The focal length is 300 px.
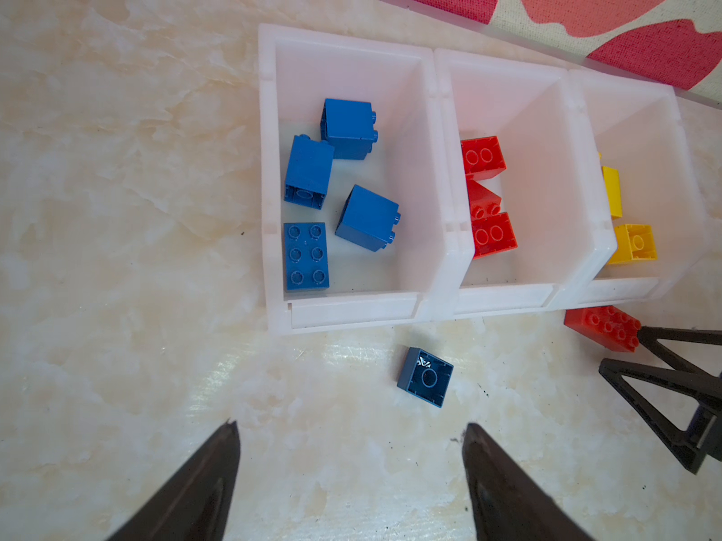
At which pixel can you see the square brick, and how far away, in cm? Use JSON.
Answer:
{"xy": [425, 377], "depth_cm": 24.1}

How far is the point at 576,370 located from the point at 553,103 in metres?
0.227

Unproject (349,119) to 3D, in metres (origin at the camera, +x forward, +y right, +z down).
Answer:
(0.237, -0.009, -0.111)

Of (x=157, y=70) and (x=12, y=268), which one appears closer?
(x=12, y=268)

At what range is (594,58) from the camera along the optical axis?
0.403 meters

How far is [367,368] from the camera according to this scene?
0.796ft

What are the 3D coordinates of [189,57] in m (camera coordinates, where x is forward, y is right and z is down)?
(0.245, -0.143, -0.167)

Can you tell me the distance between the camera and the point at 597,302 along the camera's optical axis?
0.271 m

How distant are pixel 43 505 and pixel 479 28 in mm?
548

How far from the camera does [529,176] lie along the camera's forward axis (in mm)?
277

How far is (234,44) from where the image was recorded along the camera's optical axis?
25.8cm

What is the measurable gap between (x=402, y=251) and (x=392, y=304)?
56 mm

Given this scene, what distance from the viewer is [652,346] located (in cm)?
28.4

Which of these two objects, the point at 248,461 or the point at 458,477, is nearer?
the point at 248,461

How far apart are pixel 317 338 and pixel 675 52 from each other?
554mm

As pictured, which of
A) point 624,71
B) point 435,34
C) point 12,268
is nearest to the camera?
point 12,268

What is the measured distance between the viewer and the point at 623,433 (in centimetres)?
29.8

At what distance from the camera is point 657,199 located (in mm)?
285
